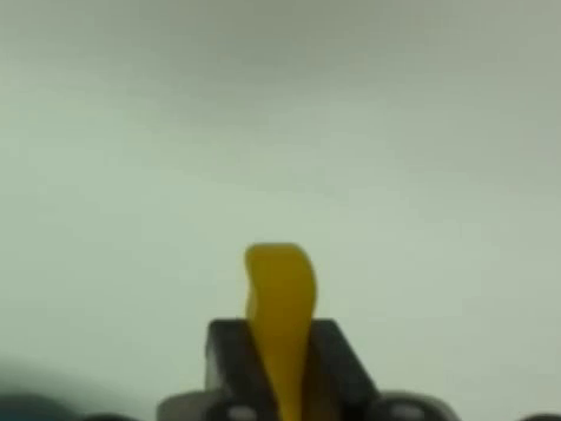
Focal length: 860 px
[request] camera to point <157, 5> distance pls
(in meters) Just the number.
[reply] 0.246
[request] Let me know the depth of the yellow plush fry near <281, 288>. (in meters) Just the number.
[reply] 0.161
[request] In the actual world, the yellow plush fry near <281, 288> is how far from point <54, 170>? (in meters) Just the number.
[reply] 0.127
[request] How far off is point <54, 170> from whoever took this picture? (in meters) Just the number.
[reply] 0.263
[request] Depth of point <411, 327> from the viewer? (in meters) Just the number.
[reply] 0.291
